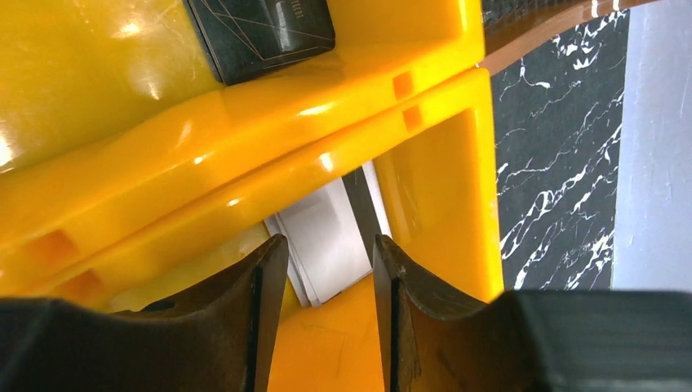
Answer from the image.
Relative to the camera, is pixel (389,279) nearer than pixel (575,77)?
yes
How much distance lies between pixel (642,27) and pixel (177,84), point to point? Round it.
38 centimeters
whats closer to the camera pixel (437,135) or pixel (363,95)
pixel (363,95)
